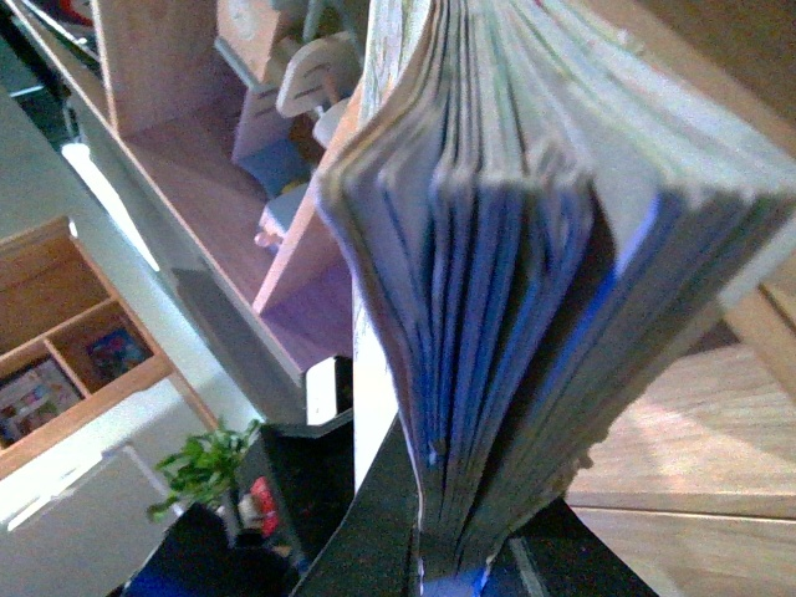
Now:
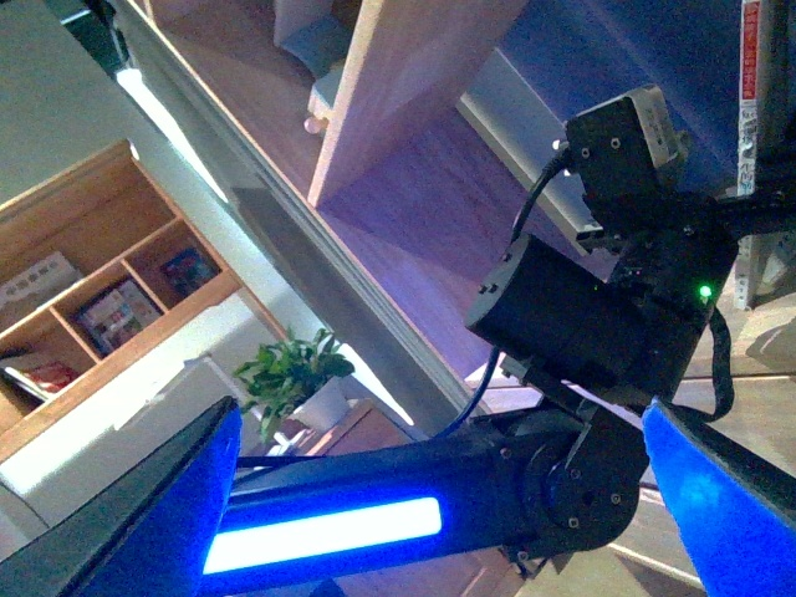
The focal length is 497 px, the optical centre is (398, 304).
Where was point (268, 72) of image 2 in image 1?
[223, 185]
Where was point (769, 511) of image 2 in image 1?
on the gripper
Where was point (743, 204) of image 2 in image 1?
moved
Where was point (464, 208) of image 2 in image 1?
hidden
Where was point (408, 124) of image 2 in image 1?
hidden
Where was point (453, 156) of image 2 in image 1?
hidden
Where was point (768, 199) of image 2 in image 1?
moved
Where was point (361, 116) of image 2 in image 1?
[309, 244]
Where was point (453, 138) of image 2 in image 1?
hidden
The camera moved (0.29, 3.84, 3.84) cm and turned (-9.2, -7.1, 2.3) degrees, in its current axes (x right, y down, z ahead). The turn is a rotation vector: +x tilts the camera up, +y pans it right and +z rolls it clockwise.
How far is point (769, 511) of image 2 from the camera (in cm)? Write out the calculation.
Same point in image 1: it moves with the camera, so can't triangulate
Depth by eye ≈ 7.1 cm
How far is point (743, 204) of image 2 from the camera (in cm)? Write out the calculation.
Same point in image 1: it moved, so can't triangulate
Depth by eye ≈ 25.8 cm
